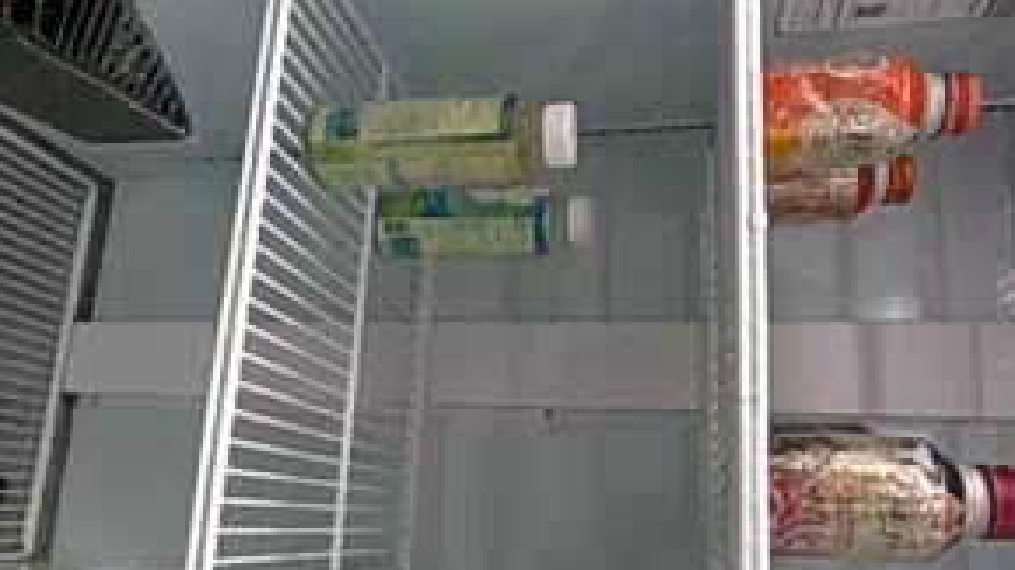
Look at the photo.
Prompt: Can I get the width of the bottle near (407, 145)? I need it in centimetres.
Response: 5.3

